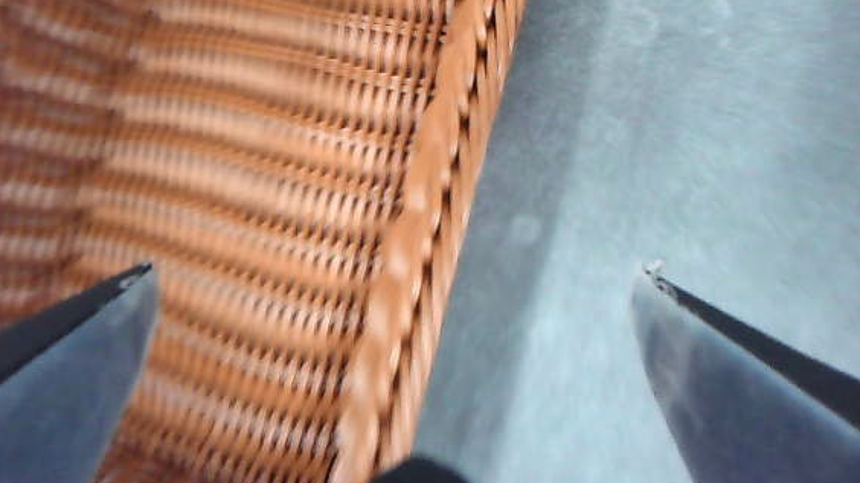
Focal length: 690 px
How far is the fingertip position from the brown woven basket near column 243, row 31? Approx. 17.7 cm
